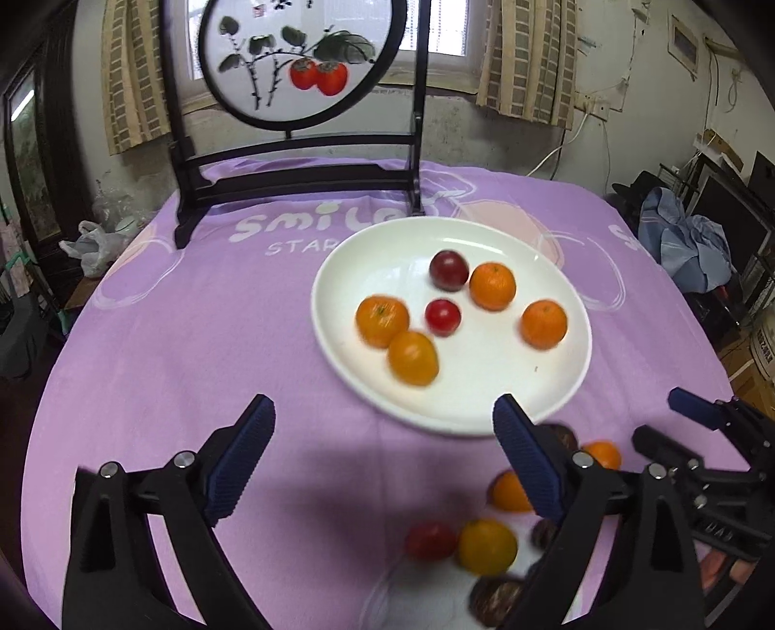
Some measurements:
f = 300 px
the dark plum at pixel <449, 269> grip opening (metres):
0.038
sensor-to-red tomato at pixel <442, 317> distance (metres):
0.235
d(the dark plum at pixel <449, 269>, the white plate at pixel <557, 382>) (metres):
0.138
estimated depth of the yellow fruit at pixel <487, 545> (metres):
0.122
